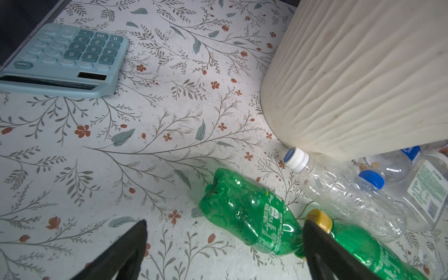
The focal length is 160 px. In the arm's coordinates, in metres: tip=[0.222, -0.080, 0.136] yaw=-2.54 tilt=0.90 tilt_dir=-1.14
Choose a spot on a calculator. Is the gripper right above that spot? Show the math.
Calculator: pixel (69, 61)
Where the gripper would land: (202, 222)
Error right in the picture ≈ -0.197 m
Error up in the picture ≈ 0.191 m
Picture right, in the arm's axes = (cos(yaw), sin(yaw)) = (cos(-2.54), sin(-2.54)) = (-0.824, -0.566)
Picture up, in the arm's axes = (-sin(yaw), cos(yaw)) = (0.566, -0.824)
Move = error right × picture right + error up × picture up = -0.197 × (-0.824, -0.566) + 0.191 × (0.566, -0.824) = (0.270, -0.046) m
New position = tip + move = (0.222, -0.080) + (0.270, -0.046) = (0.492, -0.126) m
Length of the move = √(0.270² + (-0.046)²) = 0.274 m
Lined up (within 0.02 m)? 0.274 ≥ 0.02, so no
